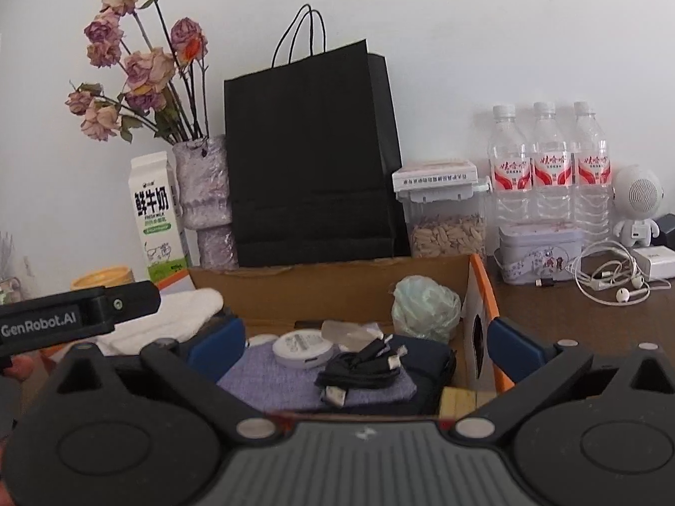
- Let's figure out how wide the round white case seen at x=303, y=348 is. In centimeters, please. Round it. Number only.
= 4
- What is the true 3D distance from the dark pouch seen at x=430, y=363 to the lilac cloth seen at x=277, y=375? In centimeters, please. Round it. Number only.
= 10
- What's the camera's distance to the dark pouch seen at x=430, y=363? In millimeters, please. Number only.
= 233
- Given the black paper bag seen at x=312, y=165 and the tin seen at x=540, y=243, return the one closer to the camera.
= tin
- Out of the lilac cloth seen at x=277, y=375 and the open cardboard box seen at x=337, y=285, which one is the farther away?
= open cardboard box
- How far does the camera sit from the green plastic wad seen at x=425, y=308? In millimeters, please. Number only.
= 297
